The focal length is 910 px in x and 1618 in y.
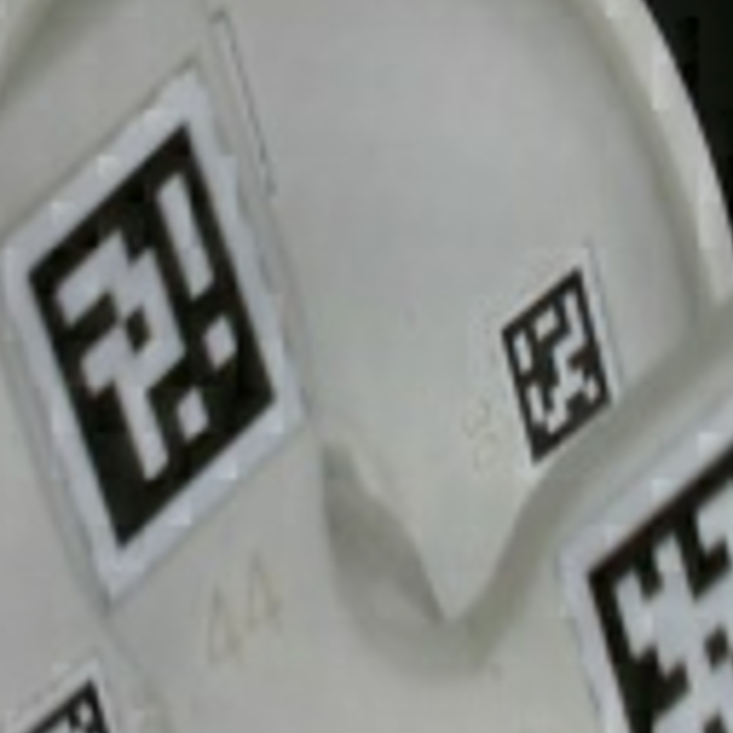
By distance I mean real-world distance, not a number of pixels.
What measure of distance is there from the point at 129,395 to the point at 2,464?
12.4cm

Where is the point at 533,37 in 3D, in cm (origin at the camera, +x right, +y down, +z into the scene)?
(3.8, -4.2, 21.0)

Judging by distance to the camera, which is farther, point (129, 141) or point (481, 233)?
point (481, 233)

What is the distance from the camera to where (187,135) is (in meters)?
0.10

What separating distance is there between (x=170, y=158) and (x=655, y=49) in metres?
0.14

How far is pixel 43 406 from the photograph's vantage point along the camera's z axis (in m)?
0.10

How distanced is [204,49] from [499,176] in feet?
0.41

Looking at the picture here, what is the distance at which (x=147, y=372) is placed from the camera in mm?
98

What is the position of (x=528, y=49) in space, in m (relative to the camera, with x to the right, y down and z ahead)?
(0.037, -0.041, 0.211)

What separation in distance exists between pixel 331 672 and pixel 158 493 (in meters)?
0.02

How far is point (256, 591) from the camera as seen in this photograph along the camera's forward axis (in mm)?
99

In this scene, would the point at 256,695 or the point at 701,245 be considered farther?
the point at 701,245

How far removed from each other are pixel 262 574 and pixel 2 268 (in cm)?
3.3

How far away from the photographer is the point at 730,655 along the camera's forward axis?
104 mm

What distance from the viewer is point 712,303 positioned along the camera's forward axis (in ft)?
0.69

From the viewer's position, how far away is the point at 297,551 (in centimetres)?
9.9

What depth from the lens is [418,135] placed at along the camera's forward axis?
0.21 metres

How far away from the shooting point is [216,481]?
99mm

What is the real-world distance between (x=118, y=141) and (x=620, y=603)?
0.202ft

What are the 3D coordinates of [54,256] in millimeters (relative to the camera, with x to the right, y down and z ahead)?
(-33, -7, 96)
